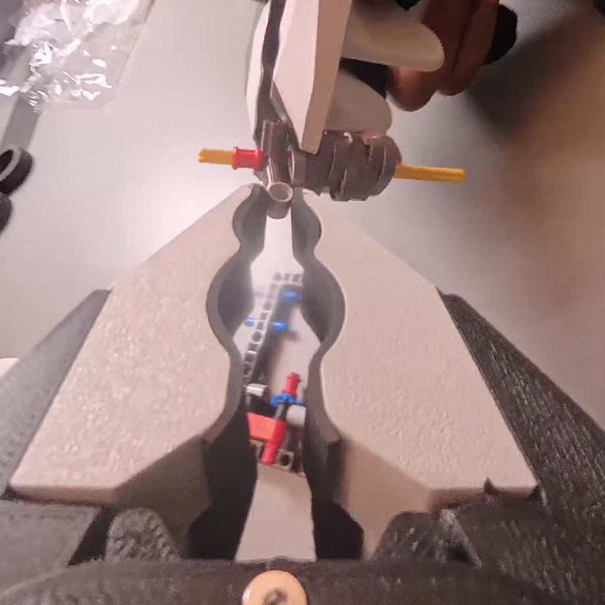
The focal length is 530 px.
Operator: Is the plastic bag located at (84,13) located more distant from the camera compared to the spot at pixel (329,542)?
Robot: Yes
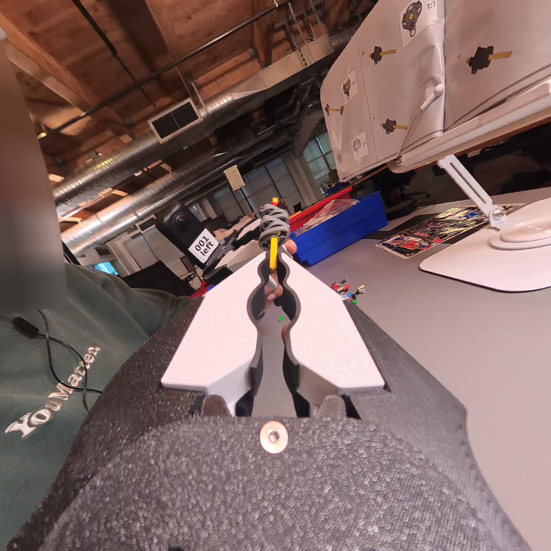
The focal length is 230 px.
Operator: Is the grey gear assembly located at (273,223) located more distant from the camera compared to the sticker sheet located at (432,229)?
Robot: No
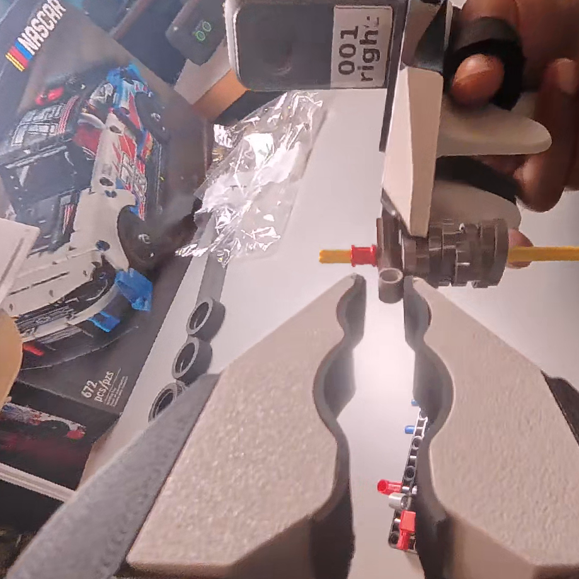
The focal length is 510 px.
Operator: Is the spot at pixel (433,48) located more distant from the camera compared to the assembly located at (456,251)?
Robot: Yes
